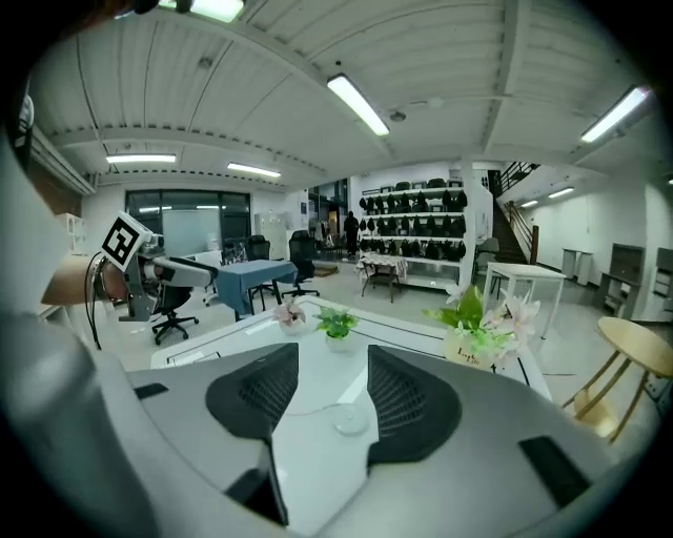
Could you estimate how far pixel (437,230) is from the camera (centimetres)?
Looks like 247.5 cm.
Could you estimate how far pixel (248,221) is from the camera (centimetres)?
Looks like 469.1 cm.
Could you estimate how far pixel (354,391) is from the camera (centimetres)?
Looks like 24.0 cm.
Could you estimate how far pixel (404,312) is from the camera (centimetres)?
Looks like 210.9 cm.
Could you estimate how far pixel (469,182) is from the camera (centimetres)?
Looks like 223.9 cm.
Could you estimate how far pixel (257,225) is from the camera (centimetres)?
Looks like 456.4 cm.
